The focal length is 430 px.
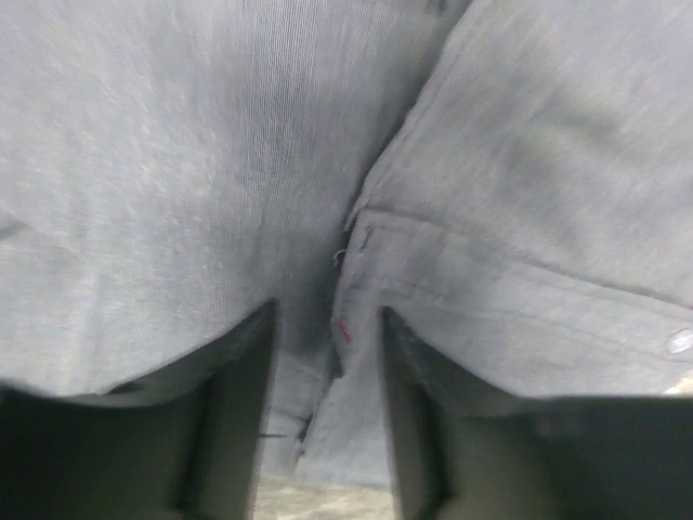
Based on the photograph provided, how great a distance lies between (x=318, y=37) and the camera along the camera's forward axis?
12.8cm

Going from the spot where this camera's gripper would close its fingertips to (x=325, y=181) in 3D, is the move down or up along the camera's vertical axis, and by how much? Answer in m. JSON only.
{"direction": "up", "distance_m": 0.046}

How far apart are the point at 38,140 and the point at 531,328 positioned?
0.599 ft

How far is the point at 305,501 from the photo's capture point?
233mm

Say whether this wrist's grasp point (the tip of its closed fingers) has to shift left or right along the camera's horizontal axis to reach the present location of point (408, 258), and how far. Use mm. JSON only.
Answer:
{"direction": "right", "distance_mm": 30}

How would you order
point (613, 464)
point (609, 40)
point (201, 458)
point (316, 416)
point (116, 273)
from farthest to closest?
point (316, 416) → point (116, 273) → point (609, 40) → point (201, 458) → point (613, 464)

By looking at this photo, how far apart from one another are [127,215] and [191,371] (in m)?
0.083

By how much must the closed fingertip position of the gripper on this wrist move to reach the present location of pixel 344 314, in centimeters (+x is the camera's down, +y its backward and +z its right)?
(0.2, -1.6, 0.6)

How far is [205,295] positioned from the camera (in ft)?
0.538

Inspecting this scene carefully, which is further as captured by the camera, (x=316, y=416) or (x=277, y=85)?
(x=316, y=416)

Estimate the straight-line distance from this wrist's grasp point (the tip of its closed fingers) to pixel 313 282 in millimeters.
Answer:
19

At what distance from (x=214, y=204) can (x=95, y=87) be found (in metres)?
0.049

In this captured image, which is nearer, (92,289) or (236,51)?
(236,51)

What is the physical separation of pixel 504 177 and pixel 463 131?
0.020 m

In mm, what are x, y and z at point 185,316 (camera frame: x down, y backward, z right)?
(21, -167, -63)

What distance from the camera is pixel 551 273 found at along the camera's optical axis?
0.152 meters

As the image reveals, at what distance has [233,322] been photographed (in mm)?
172

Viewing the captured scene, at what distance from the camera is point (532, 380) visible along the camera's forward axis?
6.95 inches

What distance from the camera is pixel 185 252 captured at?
0.508 feet

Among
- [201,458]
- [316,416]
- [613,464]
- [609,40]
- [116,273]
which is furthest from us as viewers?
[316,416]

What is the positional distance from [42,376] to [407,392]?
15.7cm

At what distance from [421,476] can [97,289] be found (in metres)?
0.135

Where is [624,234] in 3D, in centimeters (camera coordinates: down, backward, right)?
(-1.0, -14.8, 9.8)

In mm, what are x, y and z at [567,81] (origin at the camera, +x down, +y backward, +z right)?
(-54, -125, 67)

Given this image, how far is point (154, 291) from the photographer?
16.0 cm

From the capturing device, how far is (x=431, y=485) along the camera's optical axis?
0.069 meters

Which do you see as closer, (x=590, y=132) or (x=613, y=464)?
(x=613, y=464)
